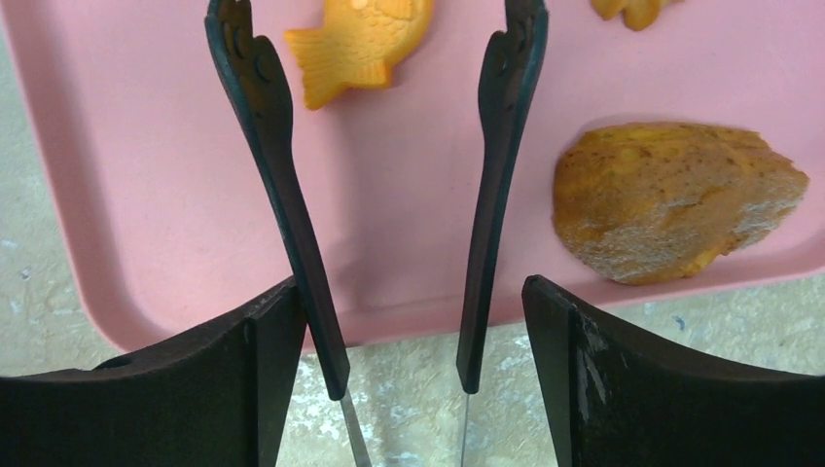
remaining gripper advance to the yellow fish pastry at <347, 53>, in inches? Estimated 2.3 inches.
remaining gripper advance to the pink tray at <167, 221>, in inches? Estimated 1.0 inches.
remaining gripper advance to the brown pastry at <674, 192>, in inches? Estimated 0.7 inches.
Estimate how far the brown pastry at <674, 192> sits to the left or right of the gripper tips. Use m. 0.087 metres right, more or less.
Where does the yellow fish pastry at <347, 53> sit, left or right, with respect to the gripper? The yellow fish pastry at <347, 53>? left.
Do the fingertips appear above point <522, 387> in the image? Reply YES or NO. YES.
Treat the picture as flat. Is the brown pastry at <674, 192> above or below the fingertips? The brown pastry at <674, 192> appears above the fingertips in the picture.
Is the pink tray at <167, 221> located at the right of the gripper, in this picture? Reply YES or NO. NO.
